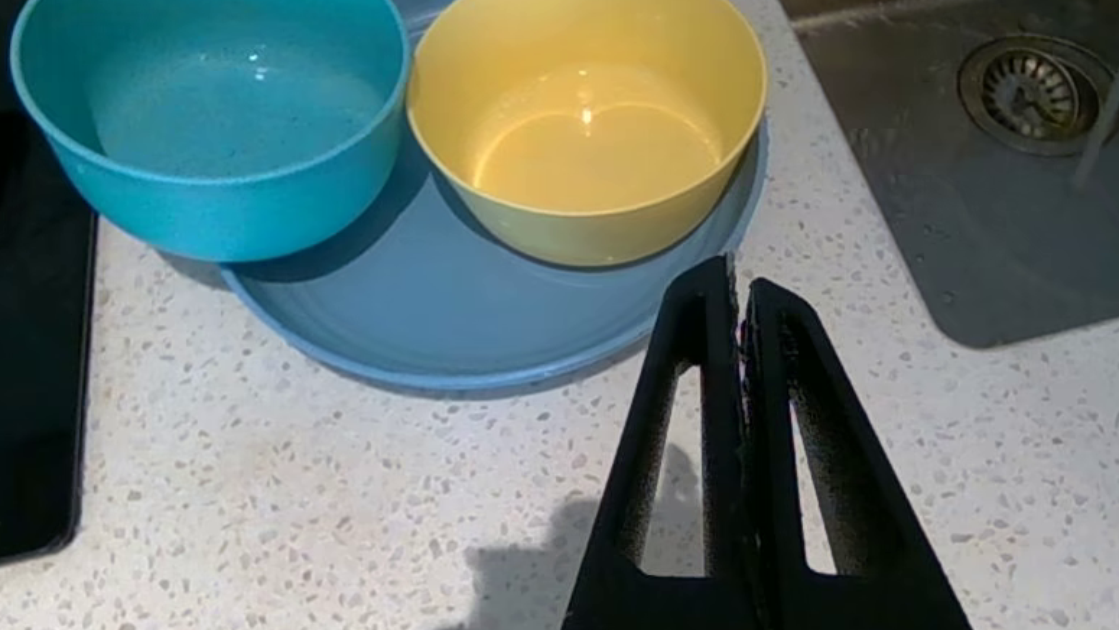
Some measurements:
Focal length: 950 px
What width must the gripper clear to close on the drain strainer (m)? Roughly 0.097 metres.
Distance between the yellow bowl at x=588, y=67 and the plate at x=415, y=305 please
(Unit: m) Approximately 0.116 metres.
